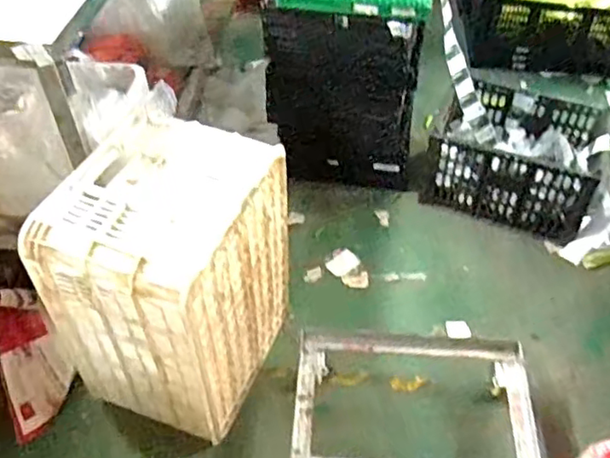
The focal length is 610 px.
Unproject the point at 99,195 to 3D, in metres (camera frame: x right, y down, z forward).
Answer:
(-0.370, -0.061, 1.109)

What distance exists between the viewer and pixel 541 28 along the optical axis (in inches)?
96.29

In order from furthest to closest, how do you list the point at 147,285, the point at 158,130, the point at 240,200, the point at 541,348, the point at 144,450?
the point at 541,348, the point at 144,450, the point at 158,130, the point at 240,200, the point at 147,285

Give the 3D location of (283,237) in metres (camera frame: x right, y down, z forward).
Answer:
(-0.049, 0.018, 1.407)

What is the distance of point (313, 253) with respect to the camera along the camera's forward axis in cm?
180.8

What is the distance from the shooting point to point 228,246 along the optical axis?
1.09 meters

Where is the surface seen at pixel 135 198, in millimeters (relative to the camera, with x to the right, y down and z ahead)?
(-309, -57, 1118)

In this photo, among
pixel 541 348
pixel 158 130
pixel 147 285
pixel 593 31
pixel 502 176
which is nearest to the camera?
pixel 147 285

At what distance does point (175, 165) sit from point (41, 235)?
0.881ft

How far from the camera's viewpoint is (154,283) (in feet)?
3.23

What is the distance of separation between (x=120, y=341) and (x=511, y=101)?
1.43 meters

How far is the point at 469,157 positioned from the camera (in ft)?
5.97

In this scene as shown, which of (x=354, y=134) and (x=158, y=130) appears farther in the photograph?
(x=354, y=134)

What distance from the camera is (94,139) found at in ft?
3.99

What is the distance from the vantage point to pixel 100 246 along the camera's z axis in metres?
1.02

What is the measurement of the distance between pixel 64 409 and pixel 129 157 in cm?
69.1

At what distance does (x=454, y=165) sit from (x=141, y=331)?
1.10 m

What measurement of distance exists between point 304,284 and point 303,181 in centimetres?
39.8

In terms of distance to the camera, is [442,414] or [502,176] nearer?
[442,414]

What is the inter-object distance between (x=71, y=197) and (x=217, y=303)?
32.4 centimetres

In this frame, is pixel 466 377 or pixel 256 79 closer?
pixel 466 377

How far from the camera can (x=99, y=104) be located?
123.1 centimetres

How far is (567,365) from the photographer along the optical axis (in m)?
1.55
